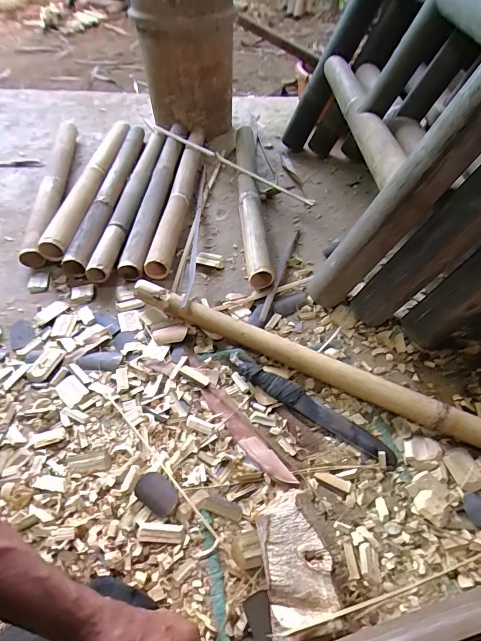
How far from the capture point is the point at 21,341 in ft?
2.215

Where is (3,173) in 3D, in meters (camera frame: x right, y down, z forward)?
(-0.671, -0.417, 1.062)

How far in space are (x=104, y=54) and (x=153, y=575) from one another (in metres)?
2.514

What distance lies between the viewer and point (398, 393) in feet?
1.804

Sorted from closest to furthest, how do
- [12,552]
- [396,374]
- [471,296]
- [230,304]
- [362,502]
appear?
[12,552] → [362,502] → [471,296] → [396,374] → [230,304]

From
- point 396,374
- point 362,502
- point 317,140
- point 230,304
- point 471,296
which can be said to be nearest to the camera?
point 362,502

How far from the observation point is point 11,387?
60.9cm

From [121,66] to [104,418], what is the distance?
87.86 inches

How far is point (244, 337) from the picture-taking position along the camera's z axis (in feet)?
2.058

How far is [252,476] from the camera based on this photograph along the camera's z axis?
520 mm

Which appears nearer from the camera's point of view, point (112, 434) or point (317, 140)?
point (112, 434)

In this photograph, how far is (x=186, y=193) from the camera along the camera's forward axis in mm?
923

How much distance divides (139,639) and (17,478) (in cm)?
30.4

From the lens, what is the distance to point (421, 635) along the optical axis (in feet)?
1.098

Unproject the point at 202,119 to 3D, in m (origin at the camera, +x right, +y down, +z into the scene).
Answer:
(-0.115, -0.604, 1.125)

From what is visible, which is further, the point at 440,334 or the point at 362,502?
the point at 440,334

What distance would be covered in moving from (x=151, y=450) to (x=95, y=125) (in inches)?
43.99

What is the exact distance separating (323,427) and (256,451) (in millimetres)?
106

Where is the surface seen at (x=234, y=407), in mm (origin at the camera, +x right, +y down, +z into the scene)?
(-10, 136, 585)

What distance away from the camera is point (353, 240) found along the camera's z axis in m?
0.614

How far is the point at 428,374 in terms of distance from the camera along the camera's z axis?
62.1 cm

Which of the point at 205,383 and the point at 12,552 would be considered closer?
the point at 12,552

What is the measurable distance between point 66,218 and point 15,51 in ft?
5.942
